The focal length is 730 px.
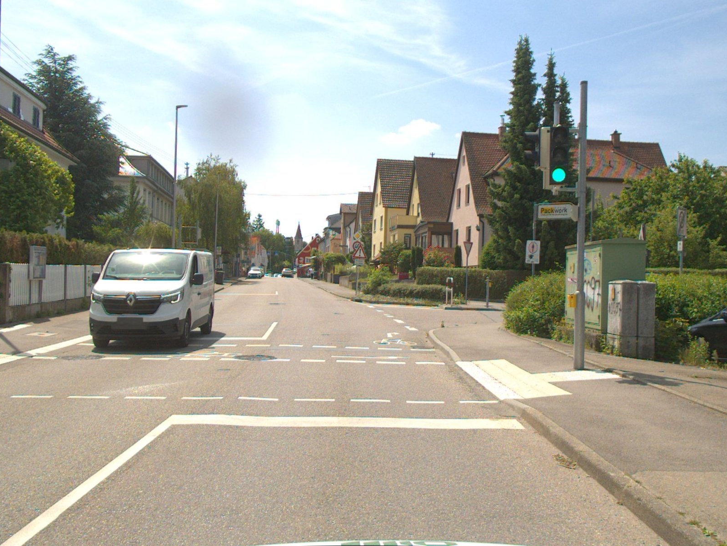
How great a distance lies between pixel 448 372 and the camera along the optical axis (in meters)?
12.1

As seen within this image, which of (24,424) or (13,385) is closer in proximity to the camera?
(24,424)

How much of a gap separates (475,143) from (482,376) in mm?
42357

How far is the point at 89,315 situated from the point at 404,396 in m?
16.7

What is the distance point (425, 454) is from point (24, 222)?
88.4 feet

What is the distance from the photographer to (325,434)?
287 inches

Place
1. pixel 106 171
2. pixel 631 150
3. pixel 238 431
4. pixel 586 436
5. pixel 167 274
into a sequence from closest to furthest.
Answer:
pixel 586 436
pixel 238 431
pixel 167 274
pixel 106 171
pixel 631 150

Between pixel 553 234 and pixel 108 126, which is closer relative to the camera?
pixel 553 234

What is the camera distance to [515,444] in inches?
273

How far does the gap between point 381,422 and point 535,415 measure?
5.38 feet

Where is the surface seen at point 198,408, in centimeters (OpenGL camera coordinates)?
(-195, -154, -870)

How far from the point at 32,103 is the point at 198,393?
32.7 meters

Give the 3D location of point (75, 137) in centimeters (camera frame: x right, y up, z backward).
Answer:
(-1787, 803, -4542)

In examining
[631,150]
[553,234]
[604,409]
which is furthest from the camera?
[631,150]

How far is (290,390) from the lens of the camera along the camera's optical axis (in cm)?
1005

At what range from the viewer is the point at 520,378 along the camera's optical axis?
436 inches

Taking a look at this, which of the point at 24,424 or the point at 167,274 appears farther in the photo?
the point at 167,274

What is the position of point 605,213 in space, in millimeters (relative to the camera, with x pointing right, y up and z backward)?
(14374, 3354, -43736)

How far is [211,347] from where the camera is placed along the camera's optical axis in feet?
51.4

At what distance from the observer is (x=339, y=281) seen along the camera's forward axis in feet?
226

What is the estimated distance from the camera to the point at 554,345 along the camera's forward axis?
1586cm

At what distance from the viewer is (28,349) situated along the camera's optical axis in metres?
14.5

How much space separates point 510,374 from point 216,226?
2386 inches
